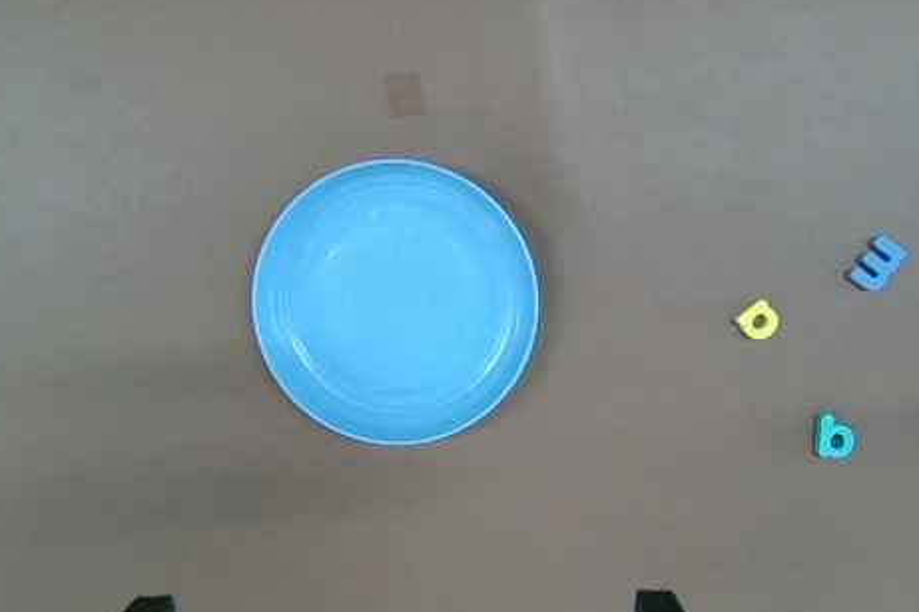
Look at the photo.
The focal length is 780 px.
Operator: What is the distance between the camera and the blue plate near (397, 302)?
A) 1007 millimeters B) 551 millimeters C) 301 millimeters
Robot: B
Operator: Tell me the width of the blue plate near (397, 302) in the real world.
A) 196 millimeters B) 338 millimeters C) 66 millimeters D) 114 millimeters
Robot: A
